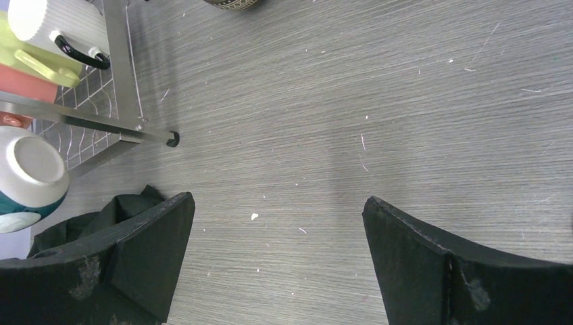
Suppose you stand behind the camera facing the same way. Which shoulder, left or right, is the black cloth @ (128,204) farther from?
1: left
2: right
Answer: 2
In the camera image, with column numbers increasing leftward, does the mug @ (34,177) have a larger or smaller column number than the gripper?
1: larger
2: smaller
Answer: 1
